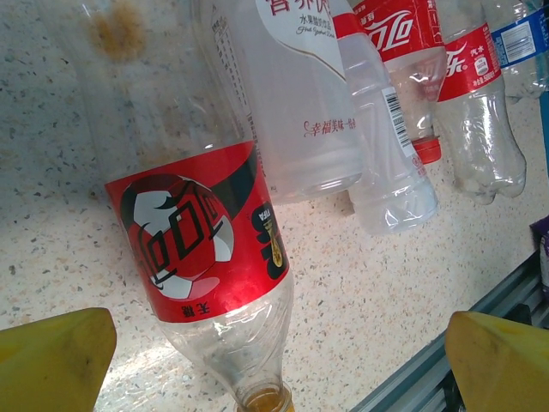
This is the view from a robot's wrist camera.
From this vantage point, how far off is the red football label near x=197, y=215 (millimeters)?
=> 128 millimeters.
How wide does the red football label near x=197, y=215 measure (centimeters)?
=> 6.2 centimeters.
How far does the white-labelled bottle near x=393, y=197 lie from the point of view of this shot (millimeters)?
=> 213 millimeters.
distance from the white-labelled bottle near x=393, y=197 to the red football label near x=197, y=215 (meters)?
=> 0.135 meters.
